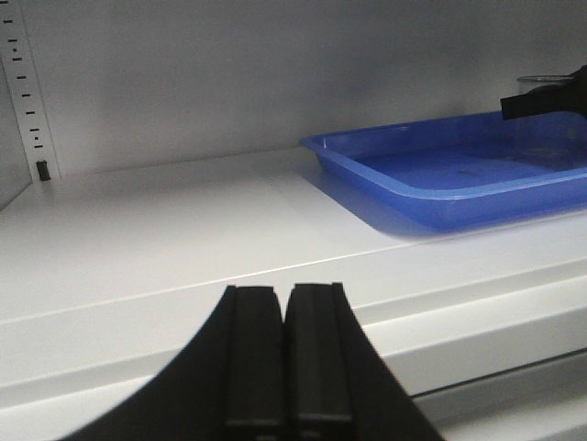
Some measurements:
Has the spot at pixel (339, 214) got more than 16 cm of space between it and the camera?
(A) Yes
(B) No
A
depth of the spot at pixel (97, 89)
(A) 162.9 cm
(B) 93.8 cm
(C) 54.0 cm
C
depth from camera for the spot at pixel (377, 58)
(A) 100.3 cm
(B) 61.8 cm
B
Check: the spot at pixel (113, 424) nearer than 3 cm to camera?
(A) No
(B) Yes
A
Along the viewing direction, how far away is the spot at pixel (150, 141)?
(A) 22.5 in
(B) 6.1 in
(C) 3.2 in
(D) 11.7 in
A
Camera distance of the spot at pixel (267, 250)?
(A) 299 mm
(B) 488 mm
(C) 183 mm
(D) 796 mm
A
